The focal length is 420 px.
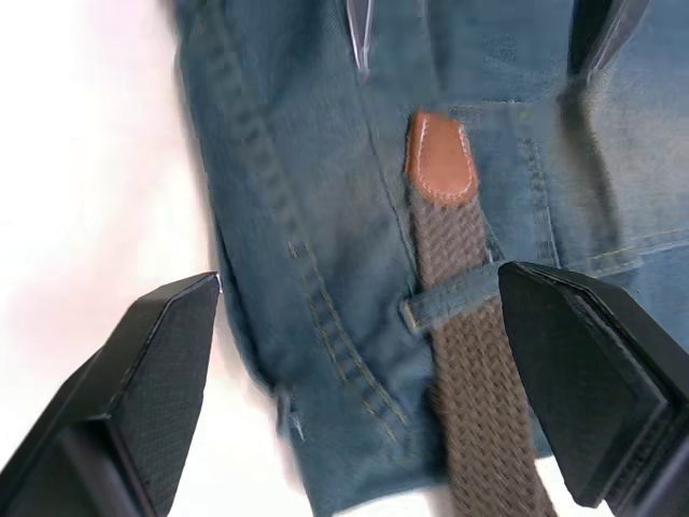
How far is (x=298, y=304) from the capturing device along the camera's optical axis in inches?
6.48

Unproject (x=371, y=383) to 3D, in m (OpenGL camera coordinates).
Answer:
(0.011, -0.050, -0.160)

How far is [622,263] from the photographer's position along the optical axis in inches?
8.13

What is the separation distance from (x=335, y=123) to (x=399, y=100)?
0.035 metres

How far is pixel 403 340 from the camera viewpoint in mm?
166

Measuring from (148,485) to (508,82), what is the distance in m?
0.219

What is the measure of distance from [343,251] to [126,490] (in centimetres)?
12.1

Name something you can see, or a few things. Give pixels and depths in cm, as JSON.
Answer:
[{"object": "blue denim shorts", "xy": [313, 194], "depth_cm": 17.4}, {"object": "brown woven braided belt", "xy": [474, 400], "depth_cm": 16.5}]

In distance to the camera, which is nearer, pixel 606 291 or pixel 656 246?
pixel 606 291

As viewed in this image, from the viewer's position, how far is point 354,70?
7.29 inches

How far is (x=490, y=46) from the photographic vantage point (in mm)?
203

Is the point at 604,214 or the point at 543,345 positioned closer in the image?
the point at 543,345

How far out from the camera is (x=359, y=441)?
16.0 cm

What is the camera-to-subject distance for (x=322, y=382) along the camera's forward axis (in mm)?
160

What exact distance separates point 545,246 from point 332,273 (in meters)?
0.107

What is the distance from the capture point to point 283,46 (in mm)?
178

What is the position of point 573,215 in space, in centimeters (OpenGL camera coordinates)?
(11.4, 1.9, -20.7)
